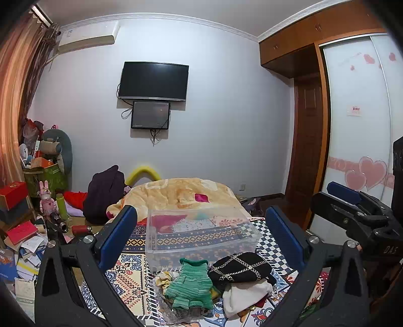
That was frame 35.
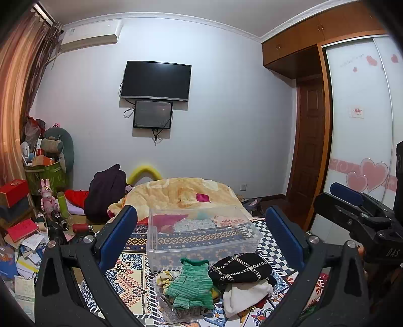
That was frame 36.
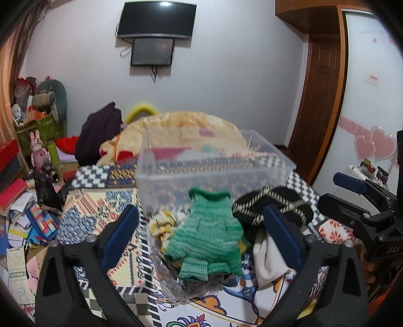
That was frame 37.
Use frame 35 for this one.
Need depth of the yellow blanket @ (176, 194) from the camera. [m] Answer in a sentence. Measured from the camera, the yellow blanket @ (176, 194) is 0.93 m away.
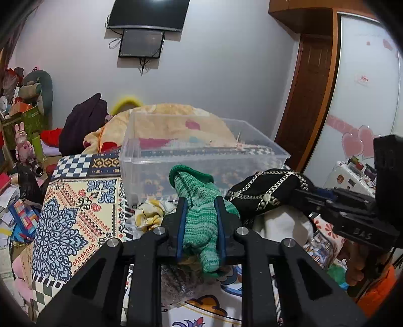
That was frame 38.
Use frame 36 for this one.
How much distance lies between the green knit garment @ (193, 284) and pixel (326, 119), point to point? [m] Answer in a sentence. A straight line from the green knit garment @ (193, 284) to pixel (326, 119) would be 1.56 m long.
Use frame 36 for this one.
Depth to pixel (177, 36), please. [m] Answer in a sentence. From where the picture was taken, pixel (177, 36) is about 1.43 m away.
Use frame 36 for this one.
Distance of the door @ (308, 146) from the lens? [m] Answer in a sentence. The door @ (308, 146) appears at a camera distance of 1.89 m.
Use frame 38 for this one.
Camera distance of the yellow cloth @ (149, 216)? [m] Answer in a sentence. The range from the camera to the yellow cloth @ (149, 216) is 0.14 m.
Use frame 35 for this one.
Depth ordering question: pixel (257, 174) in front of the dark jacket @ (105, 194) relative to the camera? no
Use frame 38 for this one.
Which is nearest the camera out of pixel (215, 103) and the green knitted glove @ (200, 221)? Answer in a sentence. Of pixel (215, 103) and the green knitted glove @ (200, 221), nearest the camera position is the green knitted glove @ (200, 221).
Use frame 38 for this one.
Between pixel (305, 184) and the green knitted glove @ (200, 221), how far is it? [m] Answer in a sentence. The distance from the green knitted glove @ (200, 221) to pixel (305, 184) is 0.14 m.
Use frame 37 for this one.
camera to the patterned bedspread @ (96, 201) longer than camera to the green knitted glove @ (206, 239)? yes
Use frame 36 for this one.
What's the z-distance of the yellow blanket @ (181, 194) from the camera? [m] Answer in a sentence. In camera coordinates, the yellow blanket @ (181, 194) has a depth of 0.93 m.
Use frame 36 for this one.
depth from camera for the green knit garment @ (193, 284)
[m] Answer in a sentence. The range from the camera to the green knit garment @ (193, 284) is 0.19 m.
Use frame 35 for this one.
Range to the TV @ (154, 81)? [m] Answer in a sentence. From the lens, the TV @ (154, 81) is about 1.42 m away.
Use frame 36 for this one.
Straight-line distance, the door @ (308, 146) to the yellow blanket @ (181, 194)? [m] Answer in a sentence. The yellow blanket @ (181, 194) lies at a distance from the door @ (308, 146) of about 2.01 m.
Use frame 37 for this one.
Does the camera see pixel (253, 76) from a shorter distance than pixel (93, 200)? no
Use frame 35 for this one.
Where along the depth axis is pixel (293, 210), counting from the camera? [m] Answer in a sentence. Looking through the camera, pixel (293, 210) is about 2.00 m away.
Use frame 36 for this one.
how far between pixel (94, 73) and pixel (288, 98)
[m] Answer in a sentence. Pixel (94, 73) and pixel (288, 98) are 2.76 m apart.
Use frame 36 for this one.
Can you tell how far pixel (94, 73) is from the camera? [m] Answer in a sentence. The range from the camera to pixel (94, 73) is 1.24 m.
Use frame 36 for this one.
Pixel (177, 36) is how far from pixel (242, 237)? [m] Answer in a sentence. The distance separating pixel (242, 237) and pixel (177, 36) is roughly 2.10 m.
